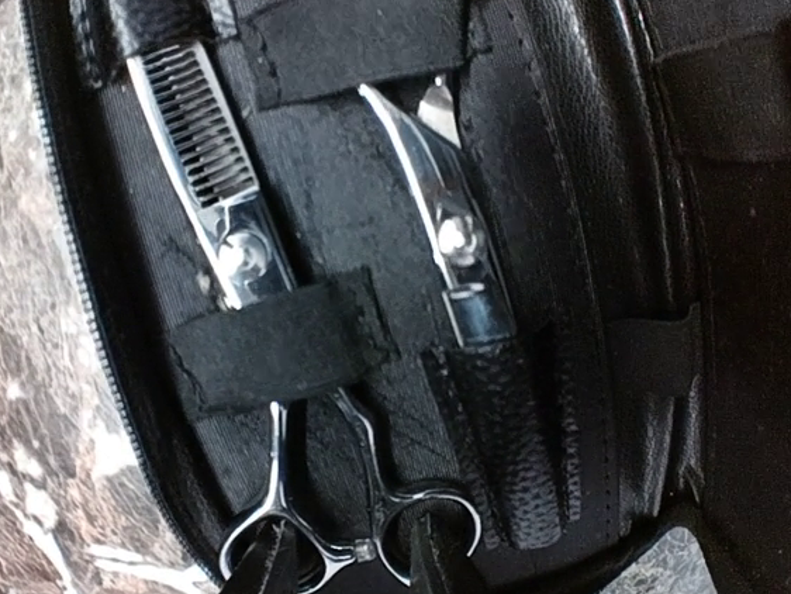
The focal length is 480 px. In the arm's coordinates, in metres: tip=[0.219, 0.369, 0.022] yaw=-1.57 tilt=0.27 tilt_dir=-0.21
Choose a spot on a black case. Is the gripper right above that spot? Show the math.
Black case: at (634, 93)
Spot straight below the gripper: (354, 529)
Gap right in the picture ~ 0.052 m
Gap up in the picture ~ 0.090 m
Picture right, in the arm's axes = (cos(yaw), sin(yaw)) = (cos(-1.57), sin(-1.57)) = (0.001, -1.000)
Picture up, in the arm's axes = (-sin(yaw), cos(yaw)) = (1.000, 0.001)
Move = gap right * picture right + gap up * picture up = 0.052 * (0.001, -1.000) + 0.090 * (1.000, 0.001) = (0.090, -0.052) m
New position = tip + move = (0.219, 0.369) + (0.090, -0.052) = (0.309, 0.317) m
Distance to move = sqrt(0.090**2 + (-0.052)**2) = 0.104 m
Lined up (within 0.02 m)? 0.104 >= 0.02, so no
